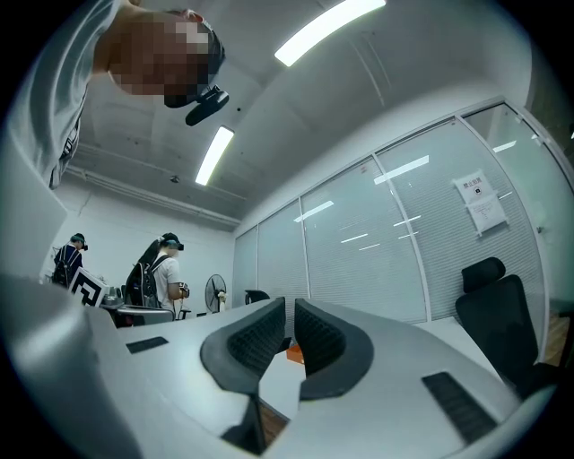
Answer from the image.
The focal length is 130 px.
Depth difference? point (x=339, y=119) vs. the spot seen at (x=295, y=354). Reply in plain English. Point (x=339, y=119) is farther by 3.8 feet.
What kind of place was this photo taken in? It was taken in an office-like indoor room with white tables and glass partition walls.
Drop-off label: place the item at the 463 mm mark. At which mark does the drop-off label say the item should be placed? The 463 mm mark
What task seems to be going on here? A person wearing head-mounted gear seems to be using a gripper over a white table, with its jaws near a small orange object.
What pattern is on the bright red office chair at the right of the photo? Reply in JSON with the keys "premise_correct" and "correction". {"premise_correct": false, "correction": "The office chair at the right is black, not bright red."}
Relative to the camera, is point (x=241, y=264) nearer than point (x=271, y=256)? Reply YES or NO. NO.
